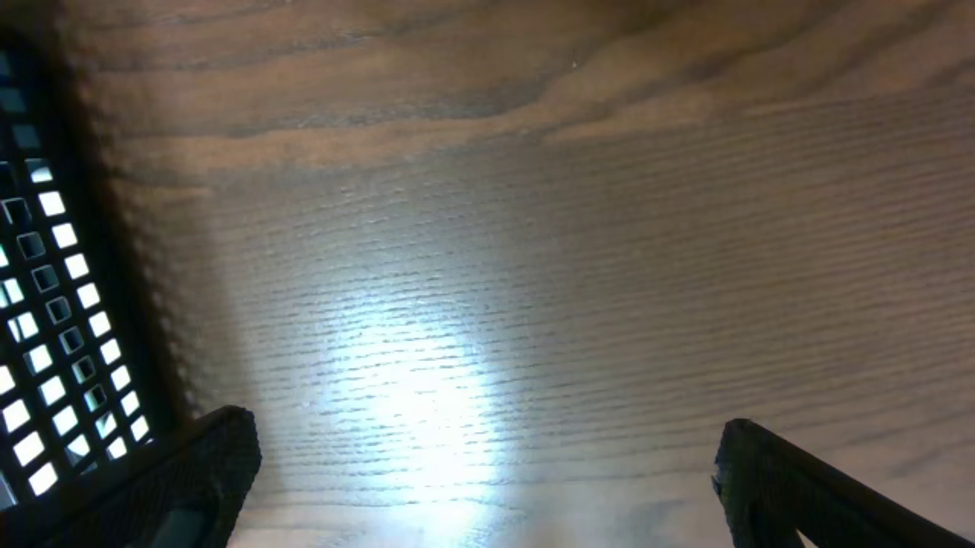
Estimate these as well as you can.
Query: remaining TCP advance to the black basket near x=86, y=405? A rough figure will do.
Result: About 3 inches
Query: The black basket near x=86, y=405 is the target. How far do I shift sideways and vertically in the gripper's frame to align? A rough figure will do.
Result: Left: 6 inches, down: 2 inches
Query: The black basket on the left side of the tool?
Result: Yes
